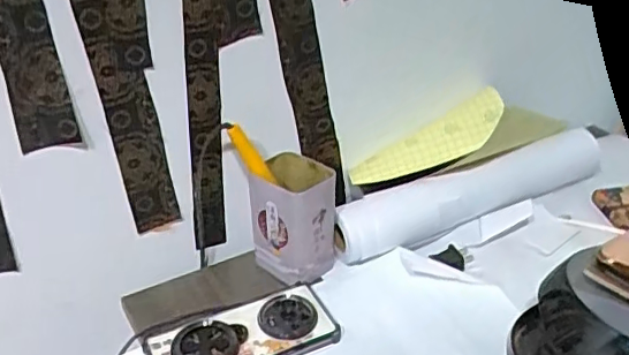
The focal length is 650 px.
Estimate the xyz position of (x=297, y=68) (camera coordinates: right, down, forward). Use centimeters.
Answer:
(-1.7, -10.9, 65.3)

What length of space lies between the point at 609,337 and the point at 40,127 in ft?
1.621

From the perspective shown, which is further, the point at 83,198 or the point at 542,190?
the point at 542,190

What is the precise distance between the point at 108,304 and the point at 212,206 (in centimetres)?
14.2

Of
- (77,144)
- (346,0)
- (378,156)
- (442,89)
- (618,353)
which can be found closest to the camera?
(618,353)

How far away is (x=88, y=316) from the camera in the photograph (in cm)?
65.2

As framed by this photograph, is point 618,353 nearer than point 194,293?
Yes

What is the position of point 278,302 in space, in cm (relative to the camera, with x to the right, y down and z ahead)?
(-3.4, 11.9, 62.0)

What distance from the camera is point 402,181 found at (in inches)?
28.23

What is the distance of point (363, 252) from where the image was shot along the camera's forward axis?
67.9 centimetres

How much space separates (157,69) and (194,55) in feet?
0.173

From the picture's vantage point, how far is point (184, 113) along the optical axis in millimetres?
617

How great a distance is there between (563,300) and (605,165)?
37.7cm

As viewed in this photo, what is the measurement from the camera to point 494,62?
2.709 ft

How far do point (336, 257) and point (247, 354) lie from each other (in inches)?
6.25

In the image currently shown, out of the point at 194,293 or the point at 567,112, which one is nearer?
the point at 194,293

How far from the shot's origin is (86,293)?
64.3 cm

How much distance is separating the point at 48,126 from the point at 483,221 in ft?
1.513

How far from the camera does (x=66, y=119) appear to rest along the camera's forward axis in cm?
56.4

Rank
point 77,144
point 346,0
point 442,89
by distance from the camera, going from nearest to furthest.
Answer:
point 77,144 → point 346,0 → point 442,89

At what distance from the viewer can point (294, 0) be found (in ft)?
2.008

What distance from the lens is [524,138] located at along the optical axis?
756mm

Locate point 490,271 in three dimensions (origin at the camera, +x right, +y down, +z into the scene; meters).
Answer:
(0.185, 0.099, 0.688)
